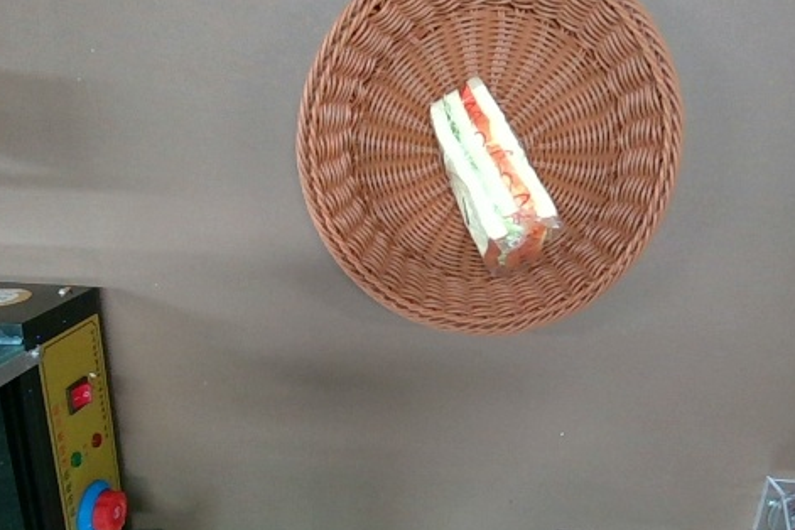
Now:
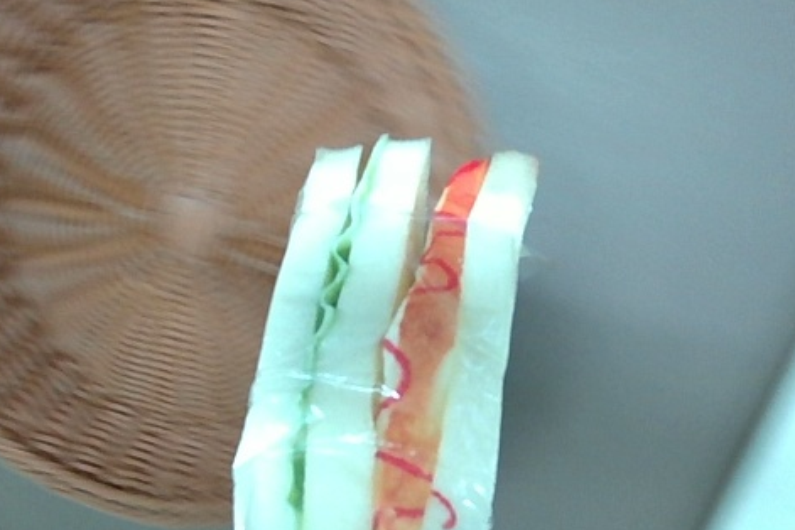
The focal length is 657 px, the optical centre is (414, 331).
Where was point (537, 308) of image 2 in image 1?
[704, 148]
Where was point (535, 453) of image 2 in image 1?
[718, 241]
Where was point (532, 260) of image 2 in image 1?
[696, 119]
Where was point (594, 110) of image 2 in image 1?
[720, 15]
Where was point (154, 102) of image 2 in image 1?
[447, 81]
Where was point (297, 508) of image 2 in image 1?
moved
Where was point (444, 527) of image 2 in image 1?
moved
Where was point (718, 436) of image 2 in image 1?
out of view
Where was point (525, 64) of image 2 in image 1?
out of view
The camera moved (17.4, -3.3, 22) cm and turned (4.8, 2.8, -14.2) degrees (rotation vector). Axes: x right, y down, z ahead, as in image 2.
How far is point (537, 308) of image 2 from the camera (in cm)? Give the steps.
Same point in image 1: (704, 148)
Lens distortion: small
Without the rotation = (704, 148) rotated by (-4.8, -2.8, 14.2) degrees = (691, 278)
Disparity in x = 691 - 537 = 154 px
Pixels from centre = 691 - 414 = 277 px
Depth = (focal length * move right - pixels from centre * move ahead) / disparity = (657 * 17.4 - 277 * 22) / 154 = (11431.8 - 6094) / 154 = 5337.8 / 154 = 34.7 cm
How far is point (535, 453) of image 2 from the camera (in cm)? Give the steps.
Same point in image 1: (718, 241)
Lens distortion: small
Without the rotation = (718, 241) rotated by (-4.8, -2.8, 14.2) degrees = (685, 369)
Disparity in x = 685 - 535 = 150 px
Pixels from centre = 685 - 414 = 271 px
Depth = (focal length * move right - pixels from centre * move ahead) / disparity = (657 * 17.4 - 271 * 22) / 150 = (11431.8 - 5962) / 150 = 5469.8 / 150 = 36.5 cm
